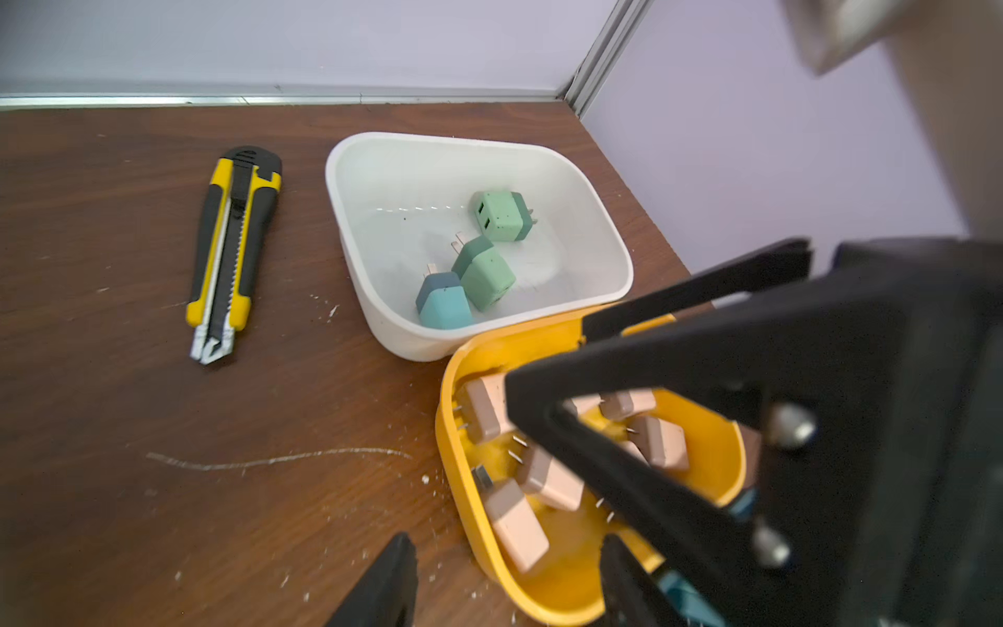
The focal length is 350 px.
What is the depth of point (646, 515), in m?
0.079
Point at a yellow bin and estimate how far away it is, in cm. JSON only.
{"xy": [517, 345], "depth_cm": 26.2}
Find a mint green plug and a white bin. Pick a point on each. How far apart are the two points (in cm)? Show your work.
Mint green plug: at (486, 275), depth ≈ 28.8 cm
White bin: at (402, 181), depth ≈ 30.3 cm
Difference across the image ≈ 10.7 cm
Depth difference = 30.3 - 28.8 = 1.5 cm
Distance = √(difference across the image² + depth difference²) = √(10.7² + 1.5²) = 10.8 cm
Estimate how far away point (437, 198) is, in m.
0.333
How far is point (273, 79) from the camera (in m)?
0.331
